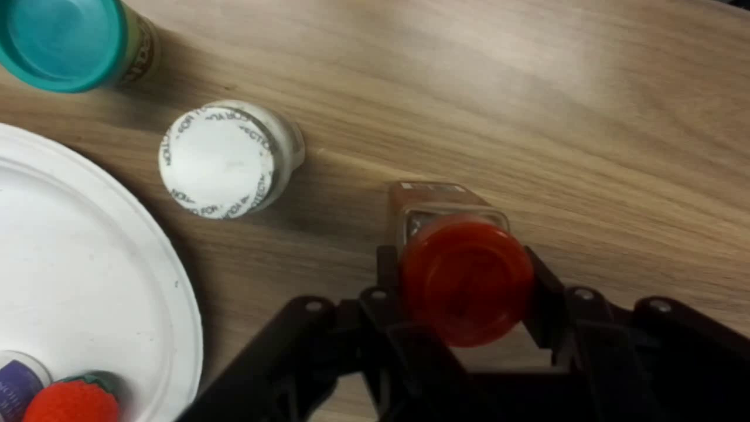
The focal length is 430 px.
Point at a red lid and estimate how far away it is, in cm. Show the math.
Pixel: (467, 270)
Opposite edges: (412, 237), (518, 320)
Size in the image = √((518 − 412)² + (320 − 237)²) = 135 px
Actual size ≈ 4.4 cm
Depth = focal length × actual size / size in the image = 430 × 4.4 / 135 = 14.0 cm
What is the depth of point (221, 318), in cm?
25.0
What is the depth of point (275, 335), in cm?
10.5
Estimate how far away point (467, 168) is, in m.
0.24
